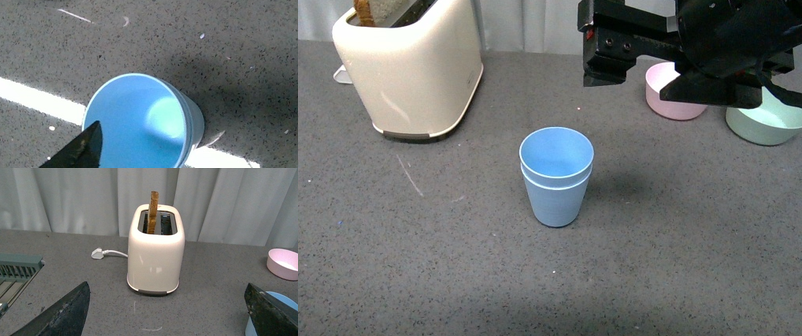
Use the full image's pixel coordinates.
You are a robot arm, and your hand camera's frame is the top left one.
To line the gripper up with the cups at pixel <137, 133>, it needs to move 4.2 centimeters to the left.
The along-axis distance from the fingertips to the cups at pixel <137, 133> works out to 10.8 centimeters.
